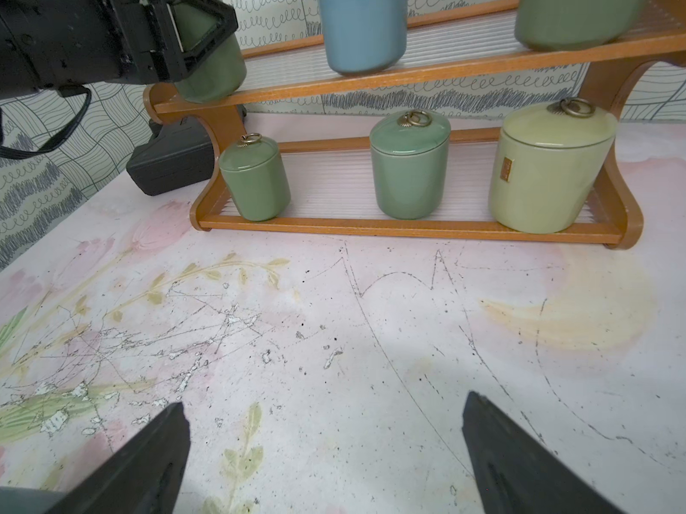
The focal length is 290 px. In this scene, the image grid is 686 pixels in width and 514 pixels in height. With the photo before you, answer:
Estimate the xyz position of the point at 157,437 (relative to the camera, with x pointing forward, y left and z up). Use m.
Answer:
(0.078, 0.052, -0.047)

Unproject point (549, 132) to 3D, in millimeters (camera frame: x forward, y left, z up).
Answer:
(239, -163, 92)

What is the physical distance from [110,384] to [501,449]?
36.8cm

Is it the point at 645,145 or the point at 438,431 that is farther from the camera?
the point at 645,145

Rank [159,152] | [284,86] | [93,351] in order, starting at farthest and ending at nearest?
[159,152] > [93,351] > [284,86]

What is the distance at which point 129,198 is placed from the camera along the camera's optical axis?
515mm

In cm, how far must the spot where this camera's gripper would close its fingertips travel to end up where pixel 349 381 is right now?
17.1

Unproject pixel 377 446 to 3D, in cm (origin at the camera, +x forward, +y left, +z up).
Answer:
(22.7, -2.6, -13.6)

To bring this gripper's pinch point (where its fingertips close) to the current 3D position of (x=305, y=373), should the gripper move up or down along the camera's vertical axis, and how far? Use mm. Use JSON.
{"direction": "down", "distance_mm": 52}

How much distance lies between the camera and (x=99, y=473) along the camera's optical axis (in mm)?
65

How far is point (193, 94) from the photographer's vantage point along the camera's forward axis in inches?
11.15

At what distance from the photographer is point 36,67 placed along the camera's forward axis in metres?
0.175

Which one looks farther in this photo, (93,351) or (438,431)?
(93,351)

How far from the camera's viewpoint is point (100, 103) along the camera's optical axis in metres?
0.561

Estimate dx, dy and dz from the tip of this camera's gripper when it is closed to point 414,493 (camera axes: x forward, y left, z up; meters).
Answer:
(0.112, -0.055, -0.104)

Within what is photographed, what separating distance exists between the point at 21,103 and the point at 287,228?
542mm

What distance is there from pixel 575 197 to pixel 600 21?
0.120 meters

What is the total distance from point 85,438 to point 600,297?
1.602 ft

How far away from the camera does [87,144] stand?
555mm

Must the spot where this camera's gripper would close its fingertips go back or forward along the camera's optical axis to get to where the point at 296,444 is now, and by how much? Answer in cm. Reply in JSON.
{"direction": "forward", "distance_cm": 13.9}

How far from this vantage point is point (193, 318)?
32.7cm

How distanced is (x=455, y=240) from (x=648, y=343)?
0.541 ft

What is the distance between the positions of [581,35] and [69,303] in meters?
0.600

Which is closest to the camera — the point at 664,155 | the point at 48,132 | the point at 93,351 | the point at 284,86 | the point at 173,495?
the point at 173,495

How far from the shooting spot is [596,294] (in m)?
0.271

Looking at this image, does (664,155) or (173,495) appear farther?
(664,155)

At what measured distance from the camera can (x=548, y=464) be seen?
0.068 m
